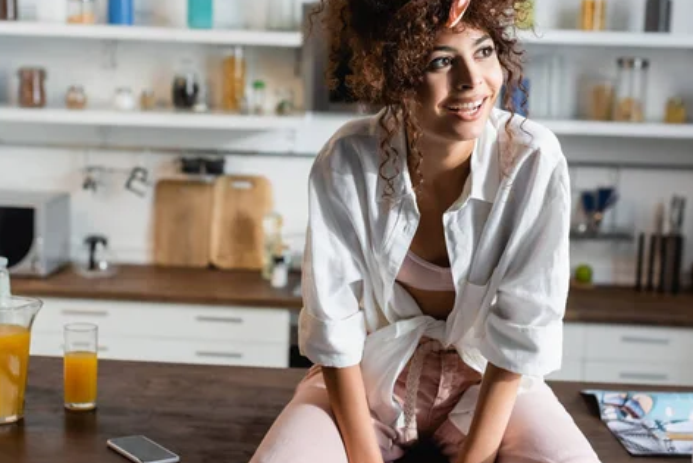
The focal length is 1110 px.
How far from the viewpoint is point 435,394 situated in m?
1.87

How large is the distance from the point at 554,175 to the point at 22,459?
37.8 inches

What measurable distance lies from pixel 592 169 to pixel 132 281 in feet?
5.60

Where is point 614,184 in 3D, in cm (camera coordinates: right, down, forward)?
(98, -17, 408)

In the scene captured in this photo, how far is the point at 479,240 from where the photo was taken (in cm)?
182

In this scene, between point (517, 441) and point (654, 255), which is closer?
point (517, 441)

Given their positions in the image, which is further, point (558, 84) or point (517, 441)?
point (558, 84)

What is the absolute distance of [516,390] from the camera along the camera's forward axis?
1.79 meters

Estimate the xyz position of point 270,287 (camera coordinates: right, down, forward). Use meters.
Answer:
(-0.26, 0.19, 3.78)

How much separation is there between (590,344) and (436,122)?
6.70 ft

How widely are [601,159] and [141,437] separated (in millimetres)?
2653

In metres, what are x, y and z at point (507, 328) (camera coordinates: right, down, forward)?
(0.26, 0.16, 1.77)

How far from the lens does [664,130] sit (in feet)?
12.4

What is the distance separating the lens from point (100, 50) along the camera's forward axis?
407cm

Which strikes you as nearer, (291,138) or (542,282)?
(542,282)

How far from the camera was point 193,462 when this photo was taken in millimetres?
1748

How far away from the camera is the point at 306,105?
401 centimetres

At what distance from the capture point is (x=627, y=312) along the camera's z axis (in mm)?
3612

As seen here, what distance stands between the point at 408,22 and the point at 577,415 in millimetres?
820

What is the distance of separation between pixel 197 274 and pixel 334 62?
222 centimetres

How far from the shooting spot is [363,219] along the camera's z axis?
6.00 feet
